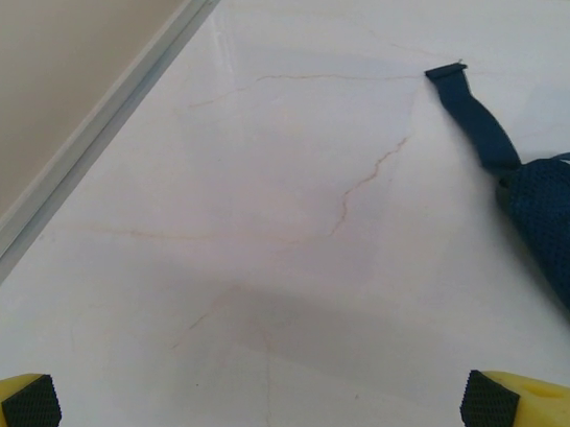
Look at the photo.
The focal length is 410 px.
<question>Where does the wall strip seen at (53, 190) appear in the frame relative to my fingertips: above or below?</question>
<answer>In the frame, the wall strip seen at (53, 190) is above the fingertips.</answer>
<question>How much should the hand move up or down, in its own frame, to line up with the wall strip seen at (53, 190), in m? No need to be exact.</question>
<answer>The gripper should go 0.02 meters down.</answer>
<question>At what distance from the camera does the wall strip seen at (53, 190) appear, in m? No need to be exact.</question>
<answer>It's about 0.29 meters away.</answer>
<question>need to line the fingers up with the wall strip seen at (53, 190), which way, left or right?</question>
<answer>Left, as far as I can tell.</answer>
